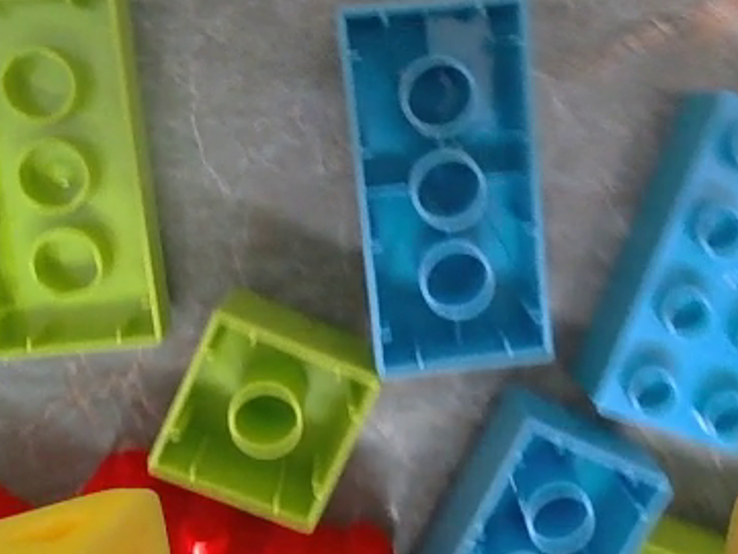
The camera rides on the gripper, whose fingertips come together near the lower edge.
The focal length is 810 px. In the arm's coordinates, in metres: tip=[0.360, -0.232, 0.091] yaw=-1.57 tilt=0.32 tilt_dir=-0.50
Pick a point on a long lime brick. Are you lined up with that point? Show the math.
Long lime brick: at (46, 169)
Spot straight below the gripper: (403, 381)
Error right in the picture ≈ -0.062 m
Error up in the picture ≈ 0.038 m
Picture right, in the arm's axes = (cos(yaw), sin(yaw)) = (cos(-1.57), sin(-1.57)) = (0.001, -1.000)
Picture up, in the arm's axes = (-sin(yaw), cos(yaw)) = (1.000, 0.001)
Move = error right · picture right + error up · picture up = -0.062 · (0.001, -1.000) + 0.038 · (1.000, 0.001) = (0.038, 0.062) m
Goal = tip + move = (0.360, -0.232) + (0.038, 0.062) = (0.398, -0.170) m
Length of the move = √(0.038² + 0.062²) = 0.073 m
Lined up (within 0.02 m)? 0.073 ≥ 0.02, so no
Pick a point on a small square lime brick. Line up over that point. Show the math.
Small square lime brick: at (267, 411)
Spot straight below the gripper: (403, 381)
Error right in the picture ≈ -0.024 m
Error up in the picture ≈ -0.007 m
Picture right, in the arm's axes = (cos(yaw), sin(yaw)) = (cos(-1.57), sin(-1.57)) = (0.001, -1.000)
Picture up, in the arm's axes = (-sin(yaw), cos(yaw)) = (1.000, 0.001)
Move = error right · picture right + error up · picture up = -0.024 · (0.001, -1.000) + (-0.007) · (1.000, 0.001) = (-0.007, 0.024) m
Goal = tip + move = (0.360, -0.232) + (-0.007, 0.024) = (0.353, -0.208) m
Length of the move = √((-0.007)² + 0.024²) = 0.025 m
Already lined up (within 0.02 m)? 0.025 ≥ 0.02, so no
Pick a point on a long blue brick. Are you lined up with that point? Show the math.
Long blue brick: at (441, 185)
Spot straight below the gripper: (403, 381)
Error right in the picture ≈ 0.008 m
Error up in the picture ≈ 0.034 m
Picture right, in the arm's axes = (cos(yaw), sin(yaw)) = (cos(-1.57), sin(-1.57)) = (0.001, -1.000)
Picture up, in the arm's axes = (-sin(yaw), cos(yaw)) = (1.000, 0.001)
Move = error right · picture right + error up · picture up = 0.008 · (0.001, -1.000) + 0.034 · (1.000, 0.001) = (0.034, -0.008) m
Goal = tip + move = (0.360, -0.232) + (0.034, -0.008) = (0.394, -0.240) m
Length of the move = √(0.034² + (-0.008)²) = 0.035 m
Lined up (within 0.02 m)? 0.035 ≥ 0.02, so no
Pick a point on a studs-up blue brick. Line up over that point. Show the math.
Studs-up blue brick: at (728, 267)
Spot straight below the gripper: (403, 381)
Error right in the picture ≈ 0.062 m
Error up in the picture ≈ 0.017 m
Picture right, in the arm's axes = (cos(yaw), sin(yaw)) = (cos(-1.57), sin(-1.57)) = (0.001, -1.000)
Picture up, in the arm's axes = (-sin(yaw), cos(yaw)) = (1.000, 0.001)
Move = error right · picture right + error up · picture up = 0.062 · (0.001, -1.000) + 0.017 · (1.000, 0.001) = (0.017, -0.062) m
Goal = tip + move = (0.360, -0.232) + (0.017, -0.062) = (0.377, -0.294) m
Length of the move = √(0.017² + (-0.062)²) = 0.064 m
Already lined up (within 0.02 m)? 0.064 ≥ 0.02, so no
